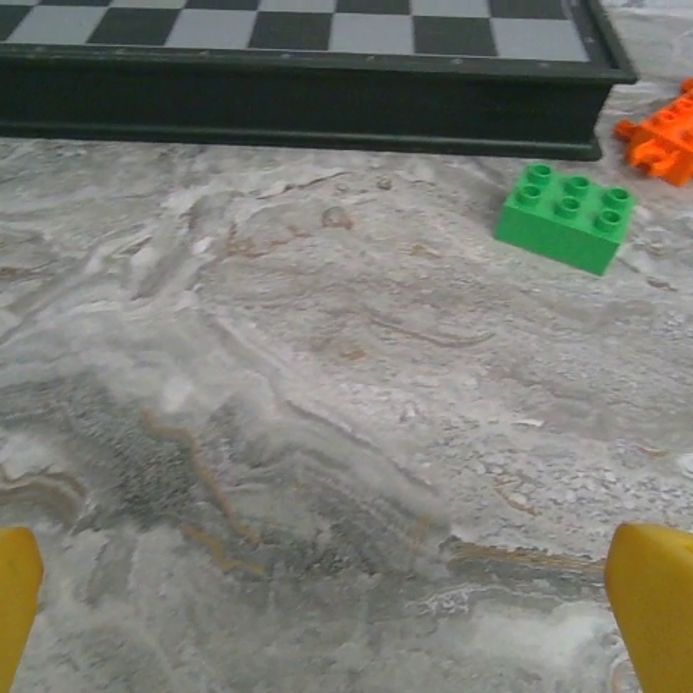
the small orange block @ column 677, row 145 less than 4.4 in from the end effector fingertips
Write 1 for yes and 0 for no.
0
